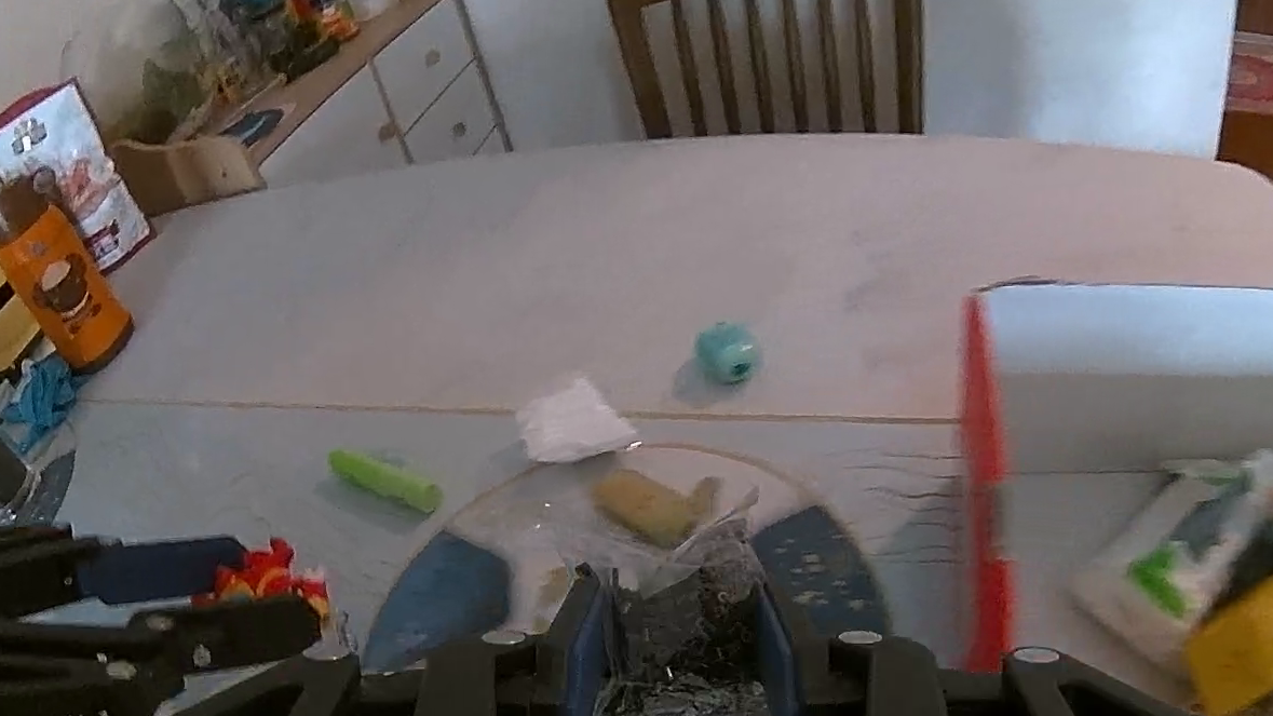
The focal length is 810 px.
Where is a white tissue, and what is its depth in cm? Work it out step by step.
Pixel: (570, 424)
Edges: (523, 435), (612, 410)
Apparent span = sqrt((612 - 523)**2 + (435 - 410)**2) = 92 px
Physical span ~ 4.8 cm
Depth = focal length * physical span / apparent span = 810 * 4.8 / 92 = 42.3 cm
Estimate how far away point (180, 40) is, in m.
0.92
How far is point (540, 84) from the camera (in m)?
1.33
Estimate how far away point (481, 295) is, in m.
0.55
